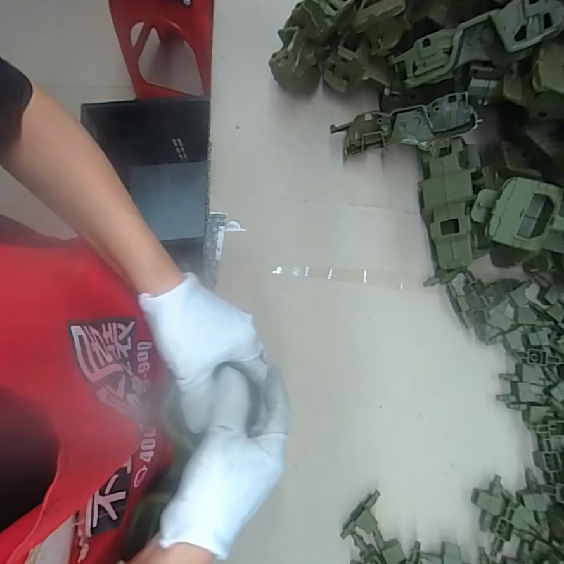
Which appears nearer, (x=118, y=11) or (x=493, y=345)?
(x=493, y=345)

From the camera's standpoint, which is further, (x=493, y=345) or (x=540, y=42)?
(x=493, y=345)

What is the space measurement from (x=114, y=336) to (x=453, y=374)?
44.4 cm

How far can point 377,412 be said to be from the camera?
509 mm

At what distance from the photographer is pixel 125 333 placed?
28.8 cm

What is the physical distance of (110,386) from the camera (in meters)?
0.227

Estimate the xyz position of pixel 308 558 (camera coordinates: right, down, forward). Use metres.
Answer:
(0.032, 0.337, 0.462)

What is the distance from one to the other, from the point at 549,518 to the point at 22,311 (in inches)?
24.48

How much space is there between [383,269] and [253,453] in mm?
355

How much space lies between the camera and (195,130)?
3.783 ft

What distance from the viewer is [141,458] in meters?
0.295

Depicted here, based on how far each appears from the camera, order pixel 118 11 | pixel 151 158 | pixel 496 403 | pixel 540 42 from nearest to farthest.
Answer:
1. pixel 540 42
2. pixel 496 403
3. pixel 118 11
4. pixel 151 158

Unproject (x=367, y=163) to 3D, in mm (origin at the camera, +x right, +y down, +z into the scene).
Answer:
(131, -182, 574)

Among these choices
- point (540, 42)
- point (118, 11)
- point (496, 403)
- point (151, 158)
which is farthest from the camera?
point (151, 158)

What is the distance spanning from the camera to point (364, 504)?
1.555ft

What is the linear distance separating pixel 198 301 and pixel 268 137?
39.4 cm

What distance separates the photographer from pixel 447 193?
20.13 inches

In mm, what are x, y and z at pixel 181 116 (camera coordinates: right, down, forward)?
(-294, -485, 1083)

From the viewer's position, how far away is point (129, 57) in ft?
3.783

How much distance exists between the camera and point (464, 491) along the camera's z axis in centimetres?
48.6

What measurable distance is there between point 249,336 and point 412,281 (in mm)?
325

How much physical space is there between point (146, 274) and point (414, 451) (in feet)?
1.370
